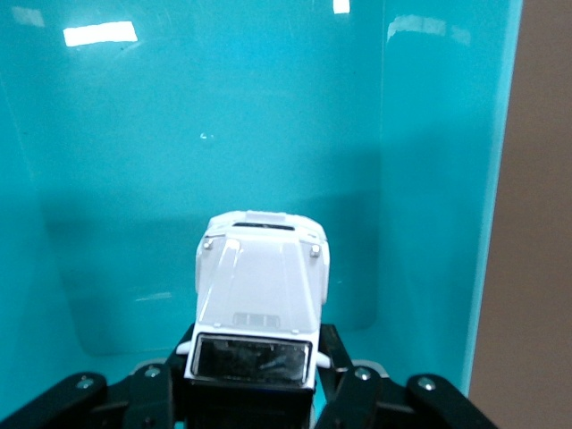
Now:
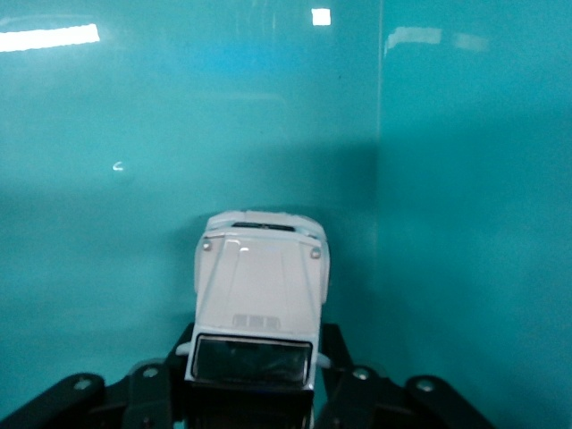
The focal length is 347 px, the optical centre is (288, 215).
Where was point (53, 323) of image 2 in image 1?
[162, 248]
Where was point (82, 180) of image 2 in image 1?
[185, 146]
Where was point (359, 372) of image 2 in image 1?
on the gripper
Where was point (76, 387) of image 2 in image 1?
on the gripper
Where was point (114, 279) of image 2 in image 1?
[203, 216]
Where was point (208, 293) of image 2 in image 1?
moved
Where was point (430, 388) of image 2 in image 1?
on the gripper
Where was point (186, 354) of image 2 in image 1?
on the gripper
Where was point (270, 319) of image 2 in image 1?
moved
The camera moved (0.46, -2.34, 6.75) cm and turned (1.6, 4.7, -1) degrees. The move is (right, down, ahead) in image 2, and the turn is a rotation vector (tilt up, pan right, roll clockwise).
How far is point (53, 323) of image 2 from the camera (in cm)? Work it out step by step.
In image 1: (162, 248)
Lens distortion: small
With the camera's turn undone = (162, 248) rotated by (-1.6, -4.7, 1) degrees = (128, 257)
Disparity in x = 128 - 53 = 75 px
Pixels from centre = 128 - 288 = -160 px
Depth = (focal length * move right - pixels from centre * move ahead) / disparity = (347 * 0.46 - (-160) * 6.75) / 75 = (159.62 - (-1080)) / 75 = 1239.62 / 75 = 16.5 cm
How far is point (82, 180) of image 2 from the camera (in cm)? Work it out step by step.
In image 1: (185, 146)
Lens distortion: small
With the camera's turn undone = (185, 146) rotated by (-1.6, -4.7, 1) degrees = (155, 152)
Disparity in x = 155 - 82 = 73 px
Pixels from centre = 155 - 288 = -133 px
Depth = (focal length * move right - pixels from centre * move ahead) / disparity = (347 * 0.46 - (-133) * 6.75) / 73 = (159.62 - (-897.75)) / 73 = 1057.37 / 73 = 14.5 cm
